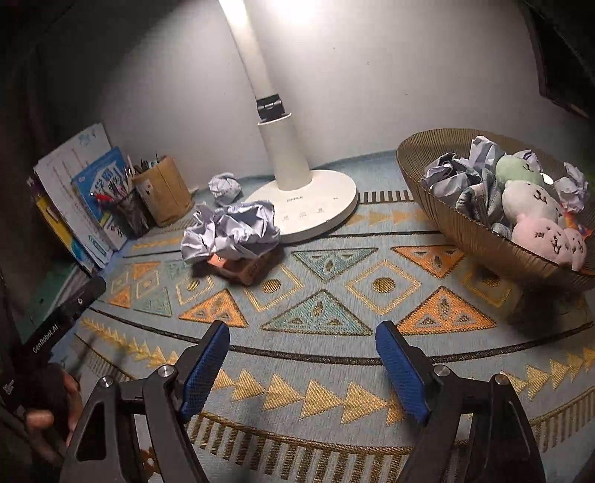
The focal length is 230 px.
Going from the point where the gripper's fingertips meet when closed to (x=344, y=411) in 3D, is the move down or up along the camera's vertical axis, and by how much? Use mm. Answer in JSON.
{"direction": "down", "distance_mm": 55}

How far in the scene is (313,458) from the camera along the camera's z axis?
0.329 ft

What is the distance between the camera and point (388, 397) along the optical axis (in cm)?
11.7

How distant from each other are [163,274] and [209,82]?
31.5cm

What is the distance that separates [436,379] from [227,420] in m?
0.14

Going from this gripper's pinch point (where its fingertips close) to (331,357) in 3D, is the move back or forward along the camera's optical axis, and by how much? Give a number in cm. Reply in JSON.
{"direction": "forward", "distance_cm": 1.9}

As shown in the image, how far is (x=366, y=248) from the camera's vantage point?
21.3cm

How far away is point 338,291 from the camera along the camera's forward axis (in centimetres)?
18.7

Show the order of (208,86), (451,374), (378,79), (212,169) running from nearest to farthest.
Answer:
(451,374)
(378,79)
(208,86)
(212,169)

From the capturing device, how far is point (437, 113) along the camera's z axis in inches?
9.31

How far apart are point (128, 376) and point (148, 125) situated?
45.5 centimetres

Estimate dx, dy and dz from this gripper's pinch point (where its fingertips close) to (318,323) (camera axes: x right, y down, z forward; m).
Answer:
(0.013, 0.009, 0.041)

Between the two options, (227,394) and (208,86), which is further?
(208,86)

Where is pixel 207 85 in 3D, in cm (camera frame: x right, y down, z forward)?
(-15.4, -29.5, 27.1)

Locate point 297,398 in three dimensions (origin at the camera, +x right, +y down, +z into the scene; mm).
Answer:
(-2, 89, 133)

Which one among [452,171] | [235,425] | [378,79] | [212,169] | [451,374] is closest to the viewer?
[451,374]

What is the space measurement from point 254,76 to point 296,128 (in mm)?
121

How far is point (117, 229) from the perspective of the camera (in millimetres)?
401

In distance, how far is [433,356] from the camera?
0.411 ft

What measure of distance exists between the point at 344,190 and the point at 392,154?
0.405 feet

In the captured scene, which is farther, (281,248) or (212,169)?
(212,169)

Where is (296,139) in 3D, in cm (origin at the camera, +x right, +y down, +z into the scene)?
(-0.5, -15.9, 26.3)

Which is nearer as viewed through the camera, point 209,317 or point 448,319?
point 448,319

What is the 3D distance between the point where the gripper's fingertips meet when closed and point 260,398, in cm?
6.4

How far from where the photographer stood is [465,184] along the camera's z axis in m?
0.14

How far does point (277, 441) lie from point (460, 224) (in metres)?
0.18

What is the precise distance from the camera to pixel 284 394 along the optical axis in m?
0.14
